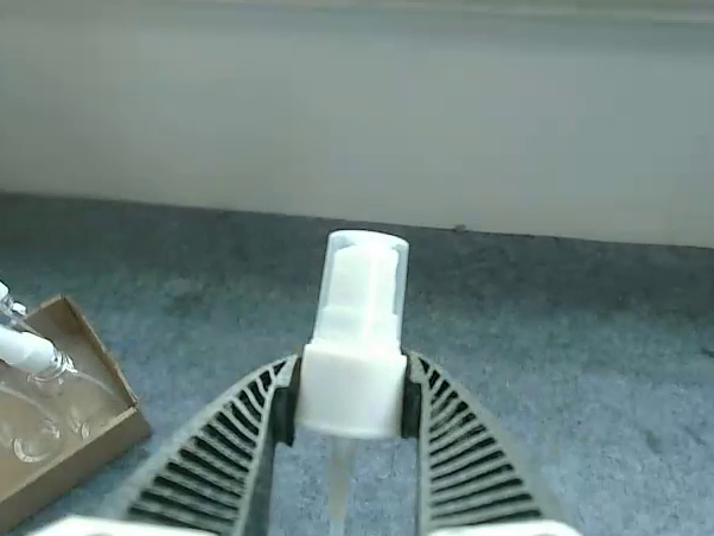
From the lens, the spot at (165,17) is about 17.7 in away.
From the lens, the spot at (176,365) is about 18.5 in away.
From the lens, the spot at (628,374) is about 17.3 in away.
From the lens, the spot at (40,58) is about 19.8 in away.
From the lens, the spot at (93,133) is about 22.1 in away.
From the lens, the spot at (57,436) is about 16.9 in away.
